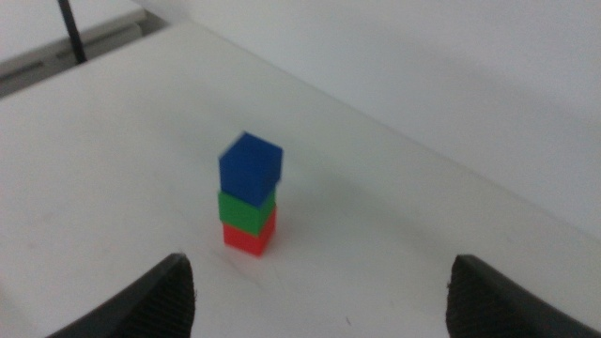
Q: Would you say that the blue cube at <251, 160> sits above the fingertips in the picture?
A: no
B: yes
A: B
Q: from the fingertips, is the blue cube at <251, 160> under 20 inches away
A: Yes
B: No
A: A
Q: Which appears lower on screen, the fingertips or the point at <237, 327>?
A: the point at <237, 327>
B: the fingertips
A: A
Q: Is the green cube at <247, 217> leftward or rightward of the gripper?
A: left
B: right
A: A
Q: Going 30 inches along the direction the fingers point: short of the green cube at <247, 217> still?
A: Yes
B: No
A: B
